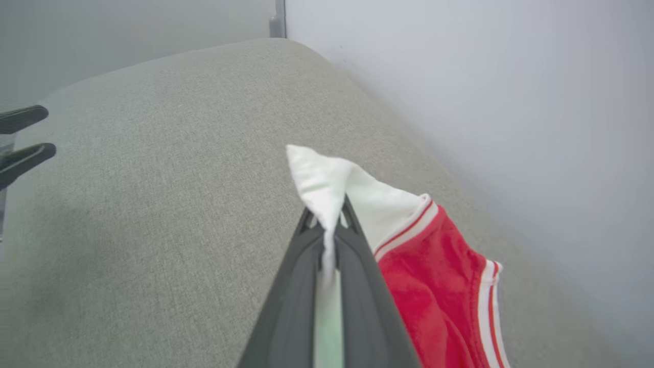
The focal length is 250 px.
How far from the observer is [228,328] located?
20.4cm

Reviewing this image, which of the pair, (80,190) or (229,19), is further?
(229,19)

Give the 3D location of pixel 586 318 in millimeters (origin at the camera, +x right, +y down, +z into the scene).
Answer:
(275, 146, 243)

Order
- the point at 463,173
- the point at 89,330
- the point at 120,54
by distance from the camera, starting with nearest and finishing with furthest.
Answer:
the point at 89,330, the point at 463,173, the point at 120,54

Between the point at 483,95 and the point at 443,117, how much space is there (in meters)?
0.085

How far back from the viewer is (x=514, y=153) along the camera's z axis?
383mm

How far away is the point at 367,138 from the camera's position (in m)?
0.359

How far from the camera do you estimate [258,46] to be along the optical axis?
0.507 metres

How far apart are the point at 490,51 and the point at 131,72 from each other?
1.925ft

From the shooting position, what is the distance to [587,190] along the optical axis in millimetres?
316

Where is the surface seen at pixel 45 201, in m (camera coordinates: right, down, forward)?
(-0.326, 0.025, 0.273)

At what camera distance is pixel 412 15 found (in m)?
0.451

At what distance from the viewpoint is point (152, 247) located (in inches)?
9.48

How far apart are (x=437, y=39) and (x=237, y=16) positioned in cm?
67.3

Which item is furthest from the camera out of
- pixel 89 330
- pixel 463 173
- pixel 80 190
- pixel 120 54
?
pixel 120 54

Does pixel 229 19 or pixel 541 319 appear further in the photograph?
pixel 229 19

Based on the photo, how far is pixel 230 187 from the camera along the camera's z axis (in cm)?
28.3

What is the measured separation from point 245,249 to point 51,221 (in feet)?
0.740

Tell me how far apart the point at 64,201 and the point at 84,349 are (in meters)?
0.170

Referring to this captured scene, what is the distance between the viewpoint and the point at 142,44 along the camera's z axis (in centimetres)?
71.2

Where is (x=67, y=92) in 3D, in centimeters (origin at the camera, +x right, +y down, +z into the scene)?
(-42.5, -14.5, 39.1)

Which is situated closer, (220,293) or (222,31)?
(220,293)

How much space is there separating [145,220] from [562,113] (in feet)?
1.693
